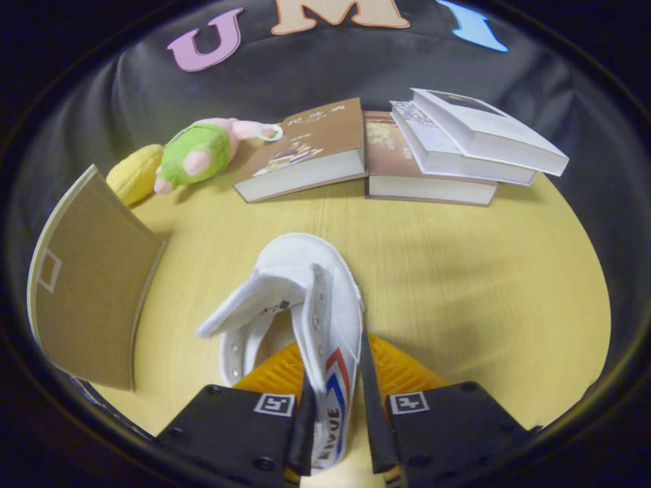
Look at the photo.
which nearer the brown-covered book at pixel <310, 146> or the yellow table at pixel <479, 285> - The yellow table.
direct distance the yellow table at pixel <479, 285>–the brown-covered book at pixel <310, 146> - 26 cm.
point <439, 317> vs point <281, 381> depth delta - 8 cm.
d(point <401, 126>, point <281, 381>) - 40 cm.
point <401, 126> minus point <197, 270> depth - 7 cm.
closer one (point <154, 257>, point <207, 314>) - Point <207, 314>.
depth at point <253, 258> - 24 cm.
